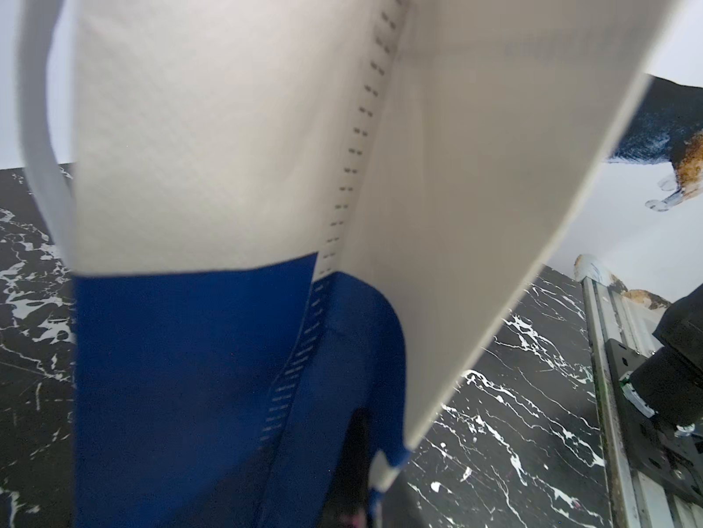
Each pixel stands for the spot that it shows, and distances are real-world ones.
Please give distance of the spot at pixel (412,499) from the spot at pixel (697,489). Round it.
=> 40 cm.
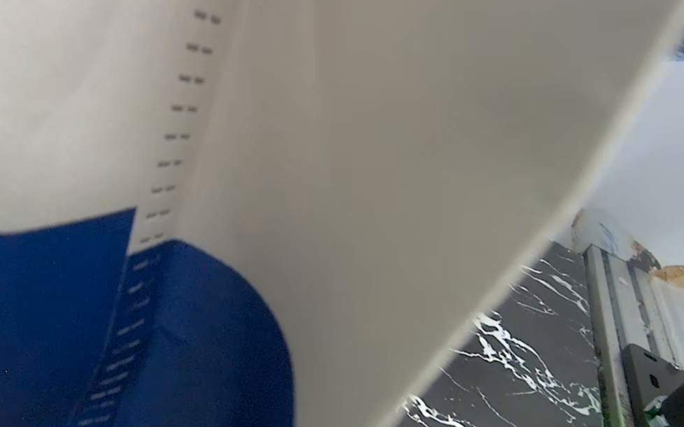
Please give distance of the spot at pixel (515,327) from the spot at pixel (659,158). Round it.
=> 31 cm.
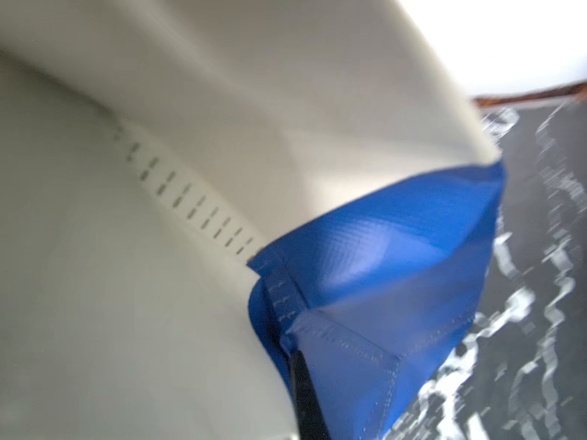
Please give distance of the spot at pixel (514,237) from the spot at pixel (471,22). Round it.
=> 19 cm.
